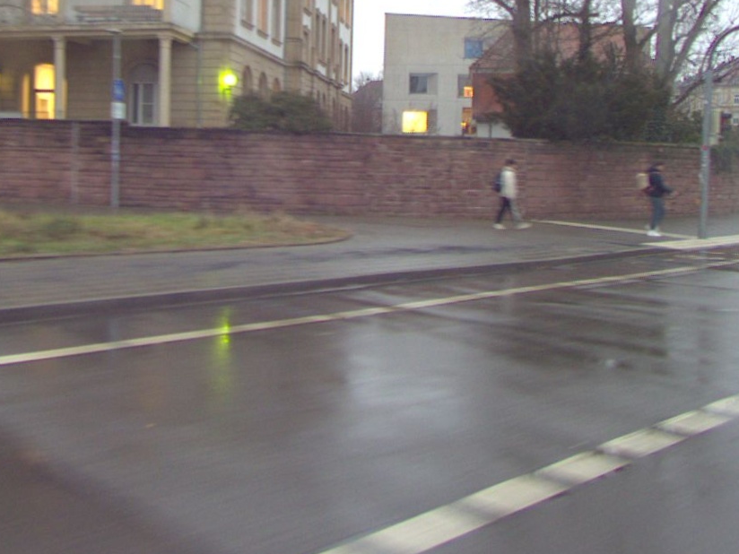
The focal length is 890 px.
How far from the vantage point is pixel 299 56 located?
4605 cm

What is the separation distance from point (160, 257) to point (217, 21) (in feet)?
80.1

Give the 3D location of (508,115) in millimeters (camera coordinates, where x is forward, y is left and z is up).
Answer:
(26799, -4047, 4602)

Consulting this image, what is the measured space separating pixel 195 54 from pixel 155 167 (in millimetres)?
13212

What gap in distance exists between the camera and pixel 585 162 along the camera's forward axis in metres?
28.0

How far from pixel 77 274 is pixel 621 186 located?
2156 centimetres

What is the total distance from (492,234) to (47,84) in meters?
27.2

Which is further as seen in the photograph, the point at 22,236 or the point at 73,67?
the point at 73,67

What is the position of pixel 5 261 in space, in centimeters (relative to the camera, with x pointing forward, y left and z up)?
(1137, 483, 17)

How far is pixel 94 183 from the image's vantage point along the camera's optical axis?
23408mm

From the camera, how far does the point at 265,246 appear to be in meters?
14.8

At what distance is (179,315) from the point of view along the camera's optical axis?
9217 millimetres

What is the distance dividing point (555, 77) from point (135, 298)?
2020 cm

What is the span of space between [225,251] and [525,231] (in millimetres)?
9282

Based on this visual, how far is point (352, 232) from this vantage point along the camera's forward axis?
18.3 meters

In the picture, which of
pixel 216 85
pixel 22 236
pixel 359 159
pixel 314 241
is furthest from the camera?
pixel 216 85

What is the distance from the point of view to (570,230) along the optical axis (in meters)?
22.8

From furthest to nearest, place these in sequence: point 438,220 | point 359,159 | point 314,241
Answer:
point 359,159 → point 438,220 → point 314,241

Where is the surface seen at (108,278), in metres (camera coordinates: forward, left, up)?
(10.56, 3.16, -0.04)

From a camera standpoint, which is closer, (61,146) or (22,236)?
(22,236)

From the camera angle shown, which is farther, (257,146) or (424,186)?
(424,186)

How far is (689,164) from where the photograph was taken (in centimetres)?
3137

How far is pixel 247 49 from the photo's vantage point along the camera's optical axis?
1491 inches
